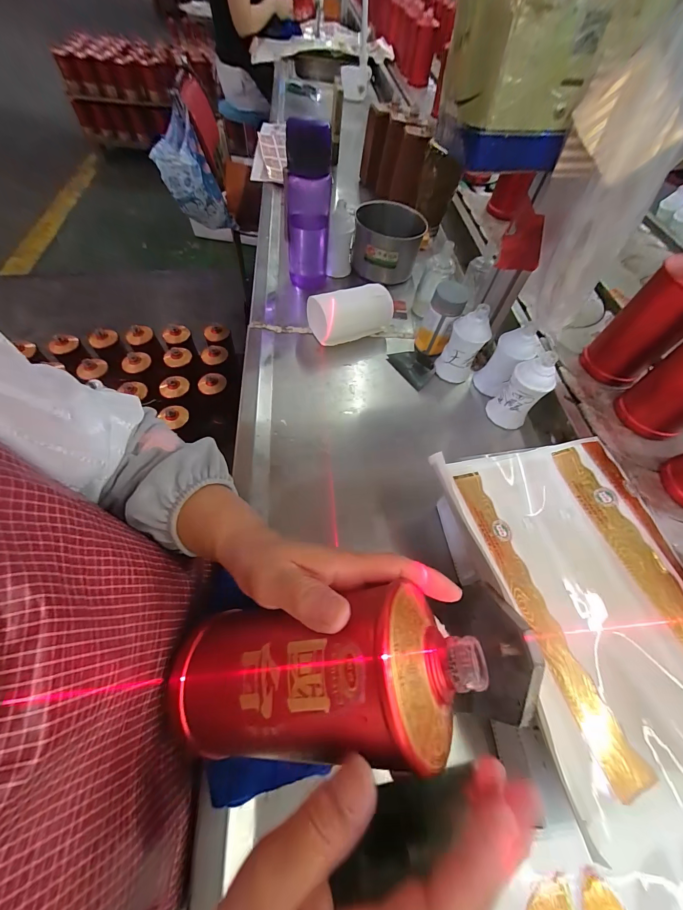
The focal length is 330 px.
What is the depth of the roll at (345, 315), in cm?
56.0
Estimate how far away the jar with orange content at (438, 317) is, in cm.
52.5
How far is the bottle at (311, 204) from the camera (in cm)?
55.4
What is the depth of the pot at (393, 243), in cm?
66.1
